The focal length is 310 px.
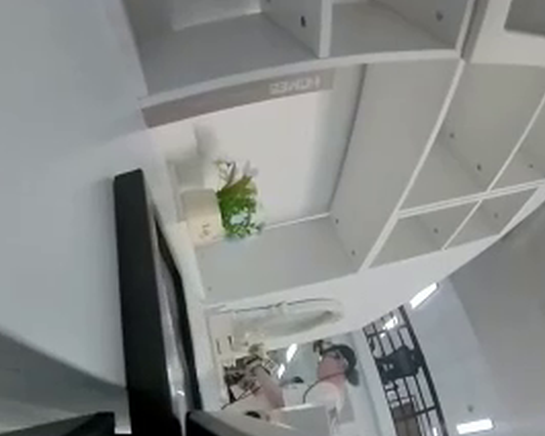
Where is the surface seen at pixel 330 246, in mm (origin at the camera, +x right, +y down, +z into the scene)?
(197, 93, 1088)

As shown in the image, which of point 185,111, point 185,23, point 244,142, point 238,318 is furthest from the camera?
point 238,318

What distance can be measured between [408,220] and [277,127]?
627mm

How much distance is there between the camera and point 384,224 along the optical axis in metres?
0.847

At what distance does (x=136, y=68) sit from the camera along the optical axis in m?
0.357

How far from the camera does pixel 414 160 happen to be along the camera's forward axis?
68.1 cm

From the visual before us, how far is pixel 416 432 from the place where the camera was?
12.758 ft

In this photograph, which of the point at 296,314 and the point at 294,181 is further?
the point at 296,314

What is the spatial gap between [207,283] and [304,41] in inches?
29.34

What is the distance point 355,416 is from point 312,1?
14.899ft

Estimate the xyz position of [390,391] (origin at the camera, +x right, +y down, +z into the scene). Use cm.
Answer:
(185.6, 240.4, 426.4)

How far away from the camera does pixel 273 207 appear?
1.056m

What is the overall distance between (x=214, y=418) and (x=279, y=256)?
96.6cm

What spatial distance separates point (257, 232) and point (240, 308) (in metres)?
1.098

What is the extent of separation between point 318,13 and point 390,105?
15.30 inches

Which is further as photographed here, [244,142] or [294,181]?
[294,181]

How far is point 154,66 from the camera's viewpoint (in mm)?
417

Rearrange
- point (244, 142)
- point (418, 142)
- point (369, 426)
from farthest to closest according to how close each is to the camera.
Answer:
point (369, 426), point (244, 142), point (418, 142)

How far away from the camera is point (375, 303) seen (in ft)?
7.787

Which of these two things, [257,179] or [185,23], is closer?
[185,23]

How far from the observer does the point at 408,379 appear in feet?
14.469

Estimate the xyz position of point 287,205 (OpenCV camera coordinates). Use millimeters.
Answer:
(51, -41, 1074)

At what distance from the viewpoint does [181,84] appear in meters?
0.382
